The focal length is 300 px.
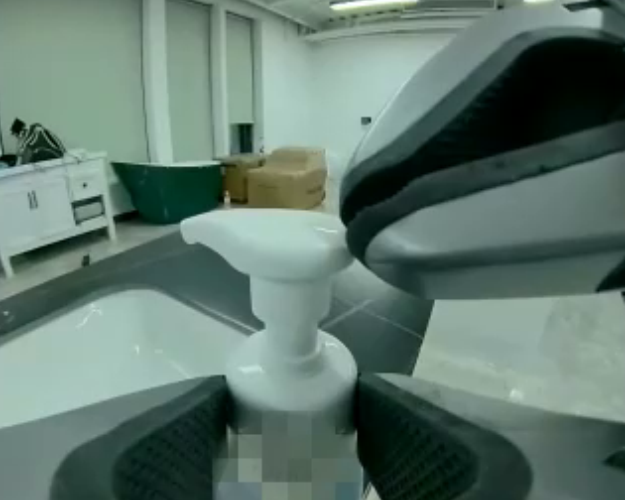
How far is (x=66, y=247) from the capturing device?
2219 millimetres

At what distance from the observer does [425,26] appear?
3.867m

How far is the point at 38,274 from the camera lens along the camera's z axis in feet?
5.835

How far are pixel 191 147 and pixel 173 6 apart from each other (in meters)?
1.812

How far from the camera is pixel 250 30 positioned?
12.835ft

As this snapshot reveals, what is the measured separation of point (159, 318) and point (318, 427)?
350 millimetres

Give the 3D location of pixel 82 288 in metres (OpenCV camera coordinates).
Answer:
(-0.329, 0.060, 0.364)

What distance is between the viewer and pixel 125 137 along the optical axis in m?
2.817

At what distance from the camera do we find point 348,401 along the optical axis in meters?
0.095

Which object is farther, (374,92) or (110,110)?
(374,92)

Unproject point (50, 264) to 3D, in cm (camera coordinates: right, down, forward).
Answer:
(-209.2, 14.6, 192.3)

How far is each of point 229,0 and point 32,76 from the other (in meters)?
2.811

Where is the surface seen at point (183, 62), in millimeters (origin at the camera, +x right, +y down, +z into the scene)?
(-1581, -2331, 3136)

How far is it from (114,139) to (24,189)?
1262 mm

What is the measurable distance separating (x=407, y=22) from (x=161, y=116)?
3.965 m

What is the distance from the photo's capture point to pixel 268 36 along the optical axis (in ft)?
13.511

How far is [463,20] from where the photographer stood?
3.600 meters

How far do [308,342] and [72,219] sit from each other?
2.851 meters

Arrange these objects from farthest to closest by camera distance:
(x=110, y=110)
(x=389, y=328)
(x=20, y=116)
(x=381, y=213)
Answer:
(x=110, y=110)
(x=20, y=116)
(x=389, y=328)
(x=381, y=213)

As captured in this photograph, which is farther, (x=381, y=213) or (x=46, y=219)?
(x=46, y=219)

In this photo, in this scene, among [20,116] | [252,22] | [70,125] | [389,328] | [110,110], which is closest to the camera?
[389,328]

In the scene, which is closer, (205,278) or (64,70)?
(205,278)

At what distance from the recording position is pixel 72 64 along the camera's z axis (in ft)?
6.838
